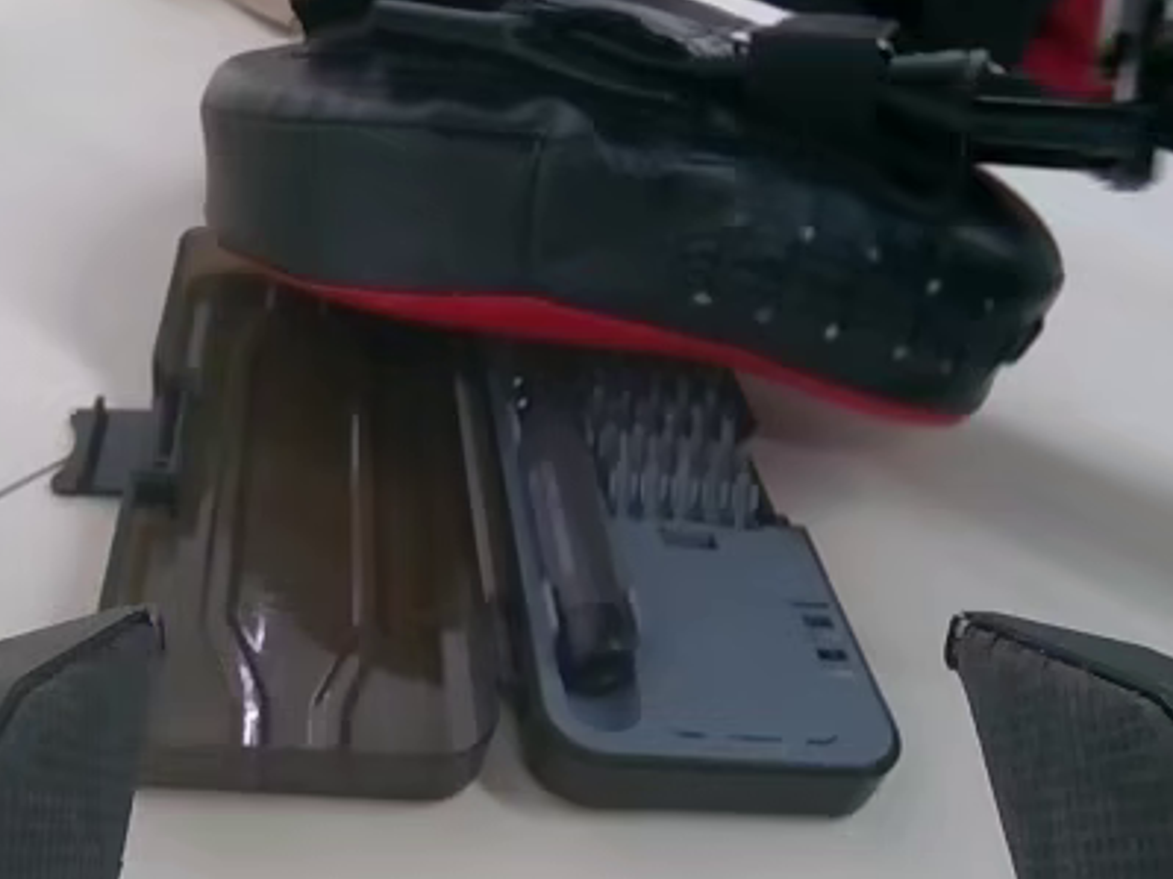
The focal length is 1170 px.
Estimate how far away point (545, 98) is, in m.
0.272
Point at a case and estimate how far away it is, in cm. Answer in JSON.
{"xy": [339, 554], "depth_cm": 26.5}
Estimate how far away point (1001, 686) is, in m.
0.096
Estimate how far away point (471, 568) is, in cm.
26.6
